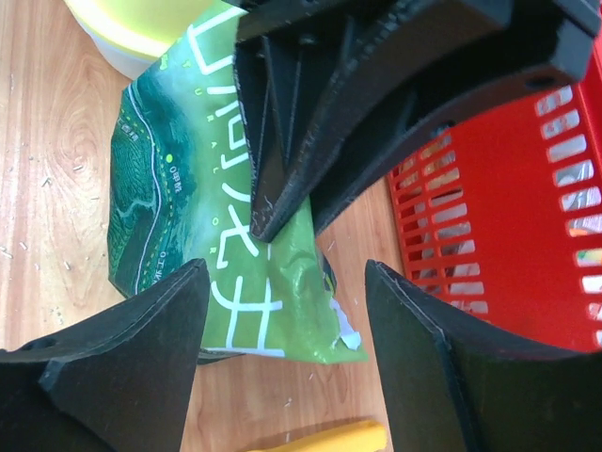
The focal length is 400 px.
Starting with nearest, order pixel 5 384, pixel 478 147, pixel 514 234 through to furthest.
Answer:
pixel 5 384
pixel 514 234
pixel 478 147

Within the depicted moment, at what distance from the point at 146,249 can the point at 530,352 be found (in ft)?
0.646

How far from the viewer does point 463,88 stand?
0.121m

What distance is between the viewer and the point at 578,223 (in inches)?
9.28

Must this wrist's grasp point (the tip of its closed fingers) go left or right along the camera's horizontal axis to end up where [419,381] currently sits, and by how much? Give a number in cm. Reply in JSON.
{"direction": "right", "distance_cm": 3.7}

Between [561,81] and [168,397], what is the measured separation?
13.6 cm

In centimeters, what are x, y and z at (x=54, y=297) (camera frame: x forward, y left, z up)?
(28.8, 18.0, -5.2)

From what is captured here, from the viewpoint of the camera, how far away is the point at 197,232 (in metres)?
0.193

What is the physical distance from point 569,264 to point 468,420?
0.221 metres

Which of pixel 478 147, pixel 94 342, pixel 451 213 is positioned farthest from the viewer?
pixel 451 213

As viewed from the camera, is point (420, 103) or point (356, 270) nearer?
point (420, 103)

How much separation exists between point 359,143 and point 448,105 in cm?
3.4

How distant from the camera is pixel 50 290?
0.942ft

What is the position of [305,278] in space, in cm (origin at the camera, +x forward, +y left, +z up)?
(15.6, -0.2, -2.0)

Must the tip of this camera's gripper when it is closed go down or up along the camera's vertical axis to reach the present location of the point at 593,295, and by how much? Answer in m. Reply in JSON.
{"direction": "down", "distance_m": 0.022}

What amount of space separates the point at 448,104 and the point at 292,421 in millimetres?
302

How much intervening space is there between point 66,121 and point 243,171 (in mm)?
218

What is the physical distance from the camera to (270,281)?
163 millimetres

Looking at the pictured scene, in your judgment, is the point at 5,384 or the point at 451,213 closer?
the point at 5,384

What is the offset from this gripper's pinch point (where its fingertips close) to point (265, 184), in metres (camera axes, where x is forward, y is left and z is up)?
(0.010, 0.003, 0.034)

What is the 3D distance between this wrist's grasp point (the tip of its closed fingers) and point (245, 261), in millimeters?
26

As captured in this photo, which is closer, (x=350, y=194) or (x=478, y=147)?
(x=350, y=194)

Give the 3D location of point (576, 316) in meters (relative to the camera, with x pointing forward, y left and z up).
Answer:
(0.243, -0.163, -0.054)

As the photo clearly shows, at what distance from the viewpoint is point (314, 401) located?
354mm

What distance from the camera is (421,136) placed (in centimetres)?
14.2

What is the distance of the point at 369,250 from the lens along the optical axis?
411mm

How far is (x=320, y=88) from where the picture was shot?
0.137m
